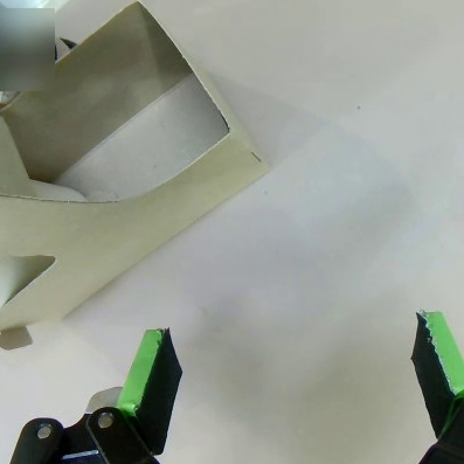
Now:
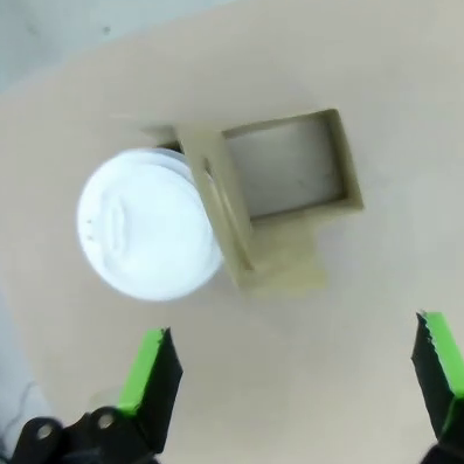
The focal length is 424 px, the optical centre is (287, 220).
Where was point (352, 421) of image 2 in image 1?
out of view
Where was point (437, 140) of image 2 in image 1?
[376, 39]
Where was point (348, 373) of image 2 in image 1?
[381, 457]
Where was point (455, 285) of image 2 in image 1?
out of view
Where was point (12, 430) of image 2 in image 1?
out of view
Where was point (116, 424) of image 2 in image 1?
on the gripper
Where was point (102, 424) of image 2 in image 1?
on the gripper
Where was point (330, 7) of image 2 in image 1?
out of view
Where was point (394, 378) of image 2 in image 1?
hidden
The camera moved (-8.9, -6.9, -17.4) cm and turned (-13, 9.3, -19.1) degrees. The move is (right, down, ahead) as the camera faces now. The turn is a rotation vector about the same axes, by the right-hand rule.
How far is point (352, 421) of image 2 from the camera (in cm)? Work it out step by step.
In image 1: out of view, so can't triangulate
Depth ~ 43.8 cm
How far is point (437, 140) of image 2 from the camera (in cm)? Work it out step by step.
In image 1: (376, 39)
Lens distortion: too large to triangulate
Depth ~ 40.1 cm
